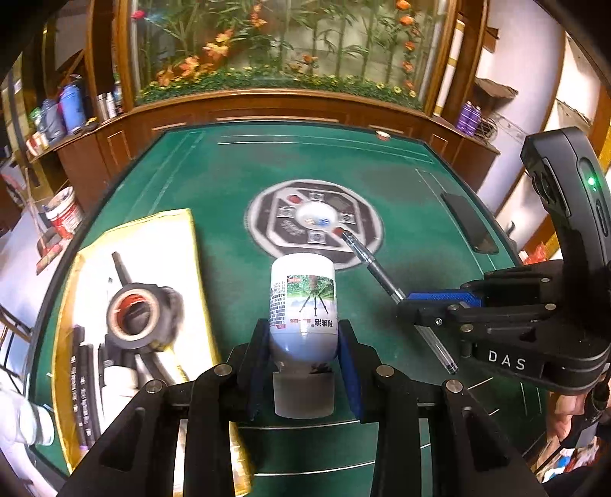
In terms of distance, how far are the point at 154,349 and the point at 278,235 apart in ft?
0.66

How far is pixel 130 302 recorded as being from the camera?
0.16m

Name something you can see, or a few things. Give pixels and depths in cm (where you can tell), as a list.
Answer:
- printed label (303, 306): 10.8 cm
- green felt mahjong table (214, 179): 37.2 cm
- yellow-edged white box (179, 245)

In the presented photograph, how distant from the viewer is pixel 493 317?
0.09 m

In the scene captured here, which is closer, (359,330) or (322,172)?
(359,330)

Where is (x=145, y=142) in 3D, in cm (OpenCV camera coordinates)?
(-94.6, -73.1, 104.6)

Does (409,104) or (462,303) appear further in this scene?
(409,104)

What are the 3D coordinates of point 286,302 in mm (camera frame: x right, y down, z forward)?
(-8, 18, 111)

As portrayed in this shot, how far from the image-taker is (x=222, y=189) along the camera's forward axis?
354 mm

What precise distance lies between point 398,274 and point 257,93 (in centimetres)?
116.4

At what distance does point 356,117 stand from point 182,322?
1.34m

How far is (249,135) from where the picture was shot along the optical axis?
506 mm

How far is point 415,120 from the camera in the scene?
3.627ft

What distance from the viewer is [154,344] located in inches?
6.16

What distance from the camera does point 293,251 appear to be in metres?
0.29

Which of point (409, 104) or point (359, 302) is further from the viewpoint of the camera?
point (409, 104)

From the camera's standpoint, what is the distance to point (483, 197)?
1.29 metres

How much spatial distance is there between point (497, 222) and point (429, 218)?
20.8 cm
